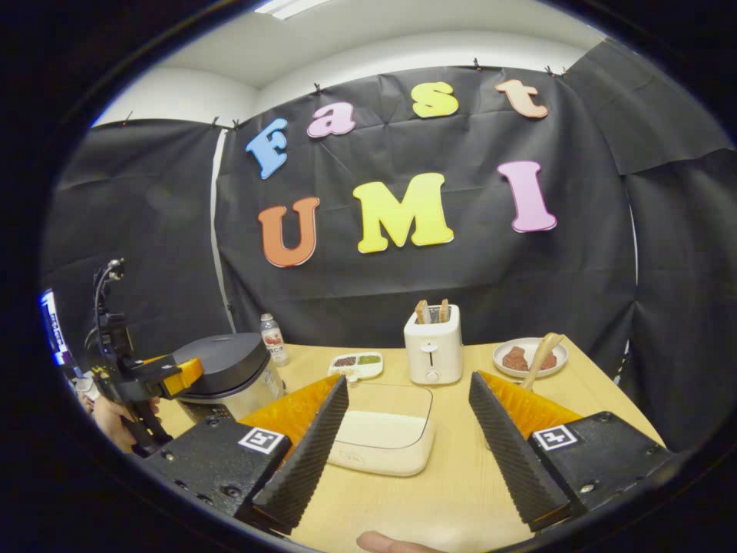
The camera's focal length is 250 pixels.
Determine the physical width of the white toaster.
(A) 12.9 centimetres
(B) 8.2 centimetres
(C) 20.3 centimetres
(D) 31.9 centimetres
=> (A) 12.9 centimetres
